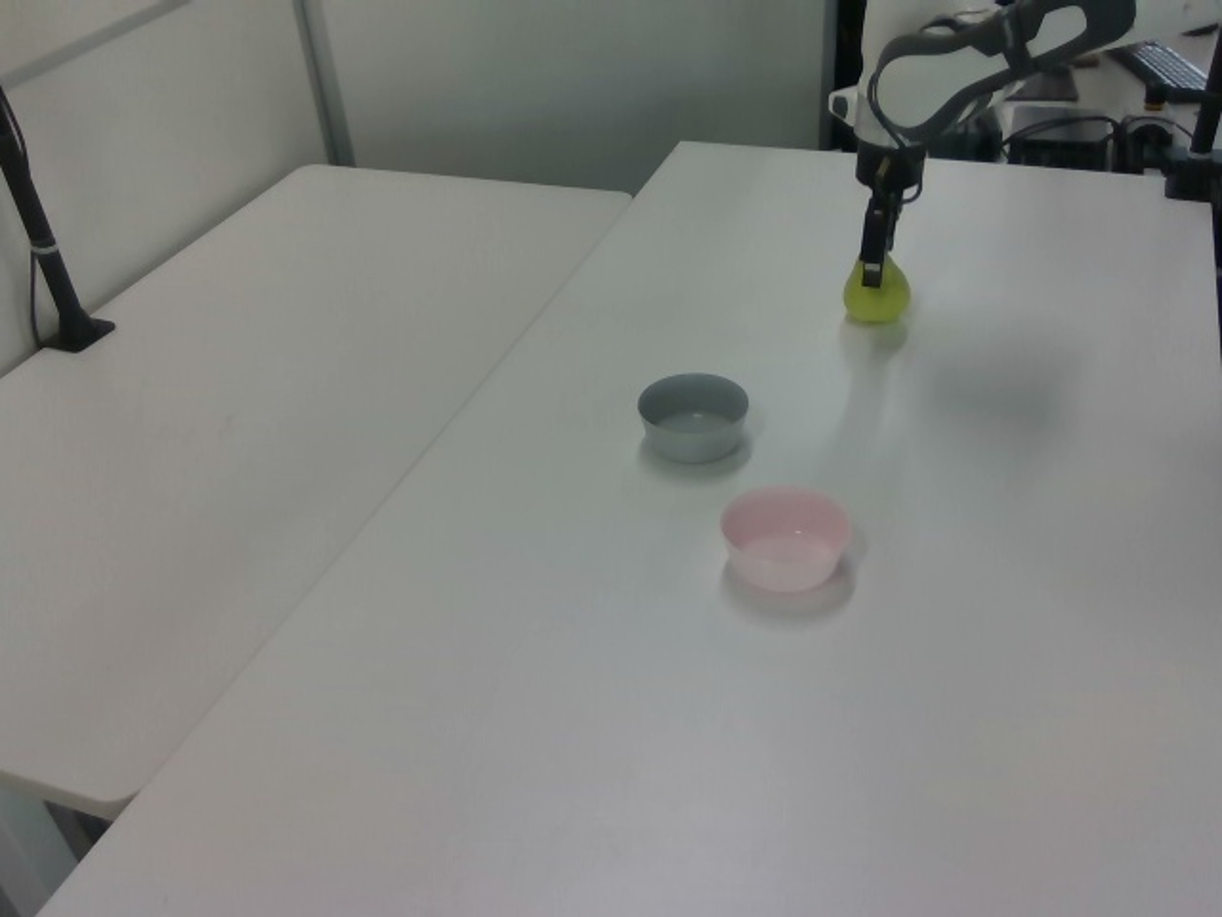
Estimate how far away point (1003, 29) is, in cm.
102.6
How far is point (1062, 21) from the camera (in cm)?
99.2
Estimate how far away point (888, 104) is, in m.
1.119
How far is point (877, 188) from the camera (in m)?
1.295
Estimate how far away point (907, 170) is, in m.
1.280
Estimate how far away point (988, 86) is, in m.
1.058
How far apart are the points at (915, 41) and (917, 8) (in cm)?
9.3
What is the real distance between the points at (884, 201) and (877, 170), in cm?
3.7
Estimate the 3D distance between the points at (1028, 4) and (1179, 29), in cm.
12.4
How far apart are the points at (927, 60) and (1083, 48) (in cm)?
14.1
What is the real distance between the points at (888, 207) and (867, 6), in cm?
21.6
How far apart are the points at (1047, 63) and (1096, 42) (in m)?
0.044
